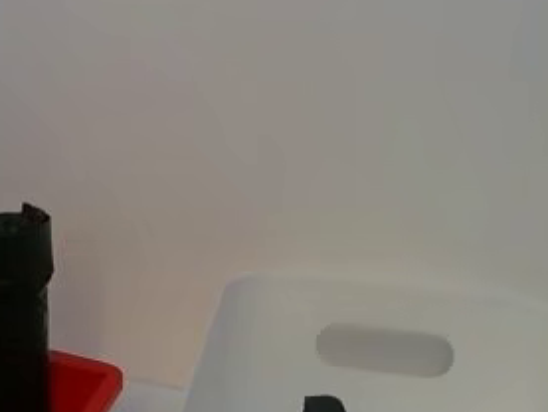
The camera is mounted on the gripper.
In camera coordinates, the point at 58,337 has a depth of 564 mm.
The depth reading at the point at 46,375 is 425 mm.
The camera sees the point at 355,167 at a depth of 496 mm.
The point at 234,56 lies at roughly 482 mm from the camera.
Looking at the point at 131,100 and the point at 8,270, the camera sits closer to the point at 8,270.
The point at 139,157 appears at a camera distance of 511 mm.
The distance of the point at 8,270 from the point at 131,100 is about 156 mm.
